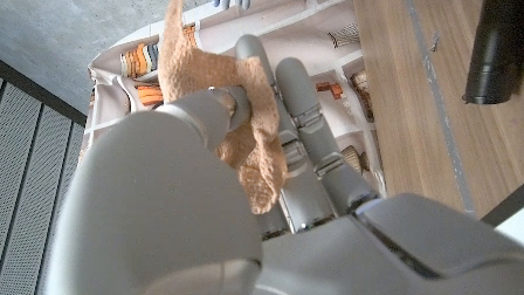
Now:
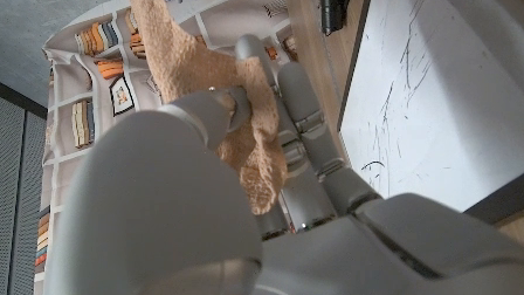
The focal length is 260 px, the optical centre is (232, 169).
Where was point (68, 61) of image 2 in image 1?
[110, 82]
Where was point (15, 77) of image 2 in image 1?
[66, 90]
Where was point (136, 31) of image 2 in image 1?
hidden
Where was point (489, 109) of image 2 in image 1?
out of view
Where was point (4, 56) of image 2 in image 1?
[56, 70]
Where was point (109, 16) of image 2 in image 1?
[156, 38]
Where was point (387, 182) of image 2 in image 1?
out of view
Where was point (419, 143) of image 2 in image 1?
out of view
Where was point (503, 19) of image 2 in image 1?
out of view
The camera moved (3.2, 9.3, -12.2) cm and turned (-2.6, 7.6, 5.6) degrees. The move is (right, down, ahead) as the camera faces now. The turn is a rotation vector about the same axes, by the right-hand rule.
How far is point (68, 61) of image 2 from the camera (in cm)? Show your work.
Match in image 1: (110, 82)
Lens distortion: small, but non-square pixels can throw off triangulation
Depth ≈ 95.1 cm
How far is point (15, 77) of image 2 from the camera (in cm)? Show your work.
Match in image 1: (66, 90)
Lens distortion: small, but non-square pixels can throw off triangulation
Depth ≈ 143.8 cm
